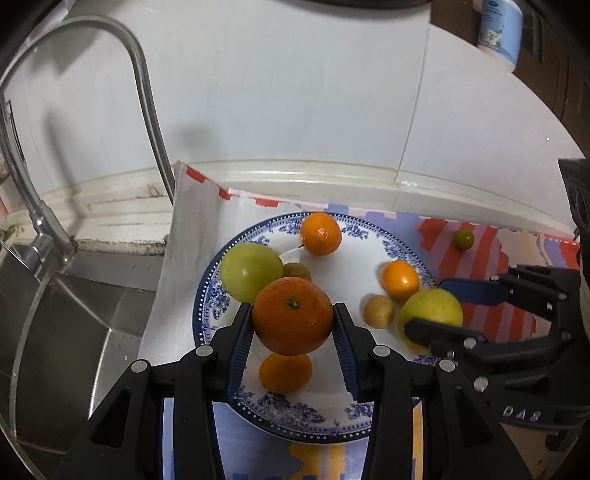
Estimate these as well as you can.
* **the tangerine seen at (291, 310) or the green apple seen at (249, 267) farther away:** The green apple
